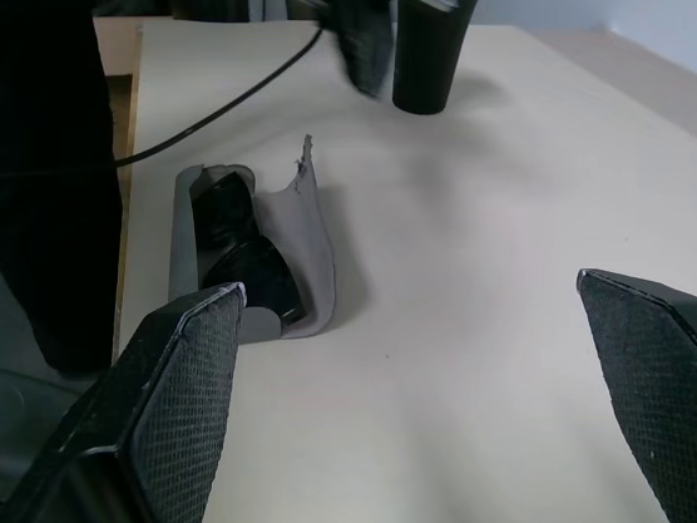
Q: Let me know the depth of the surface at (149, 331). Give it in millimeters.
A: around 73 mm
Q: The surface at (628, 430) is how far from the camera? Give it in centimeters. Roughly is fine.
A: around 8 cm
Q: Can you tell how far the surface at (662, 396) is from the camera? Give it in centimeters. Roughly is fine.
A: around 7 cm
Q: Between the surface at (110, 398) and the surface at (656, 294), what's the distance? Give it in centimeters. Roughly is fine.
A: around 8 cm
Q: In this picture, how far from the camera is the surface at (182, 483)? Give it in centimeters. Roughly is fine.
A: around 7 cm
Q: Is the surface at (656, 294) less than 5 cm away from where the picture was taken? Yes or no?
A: no
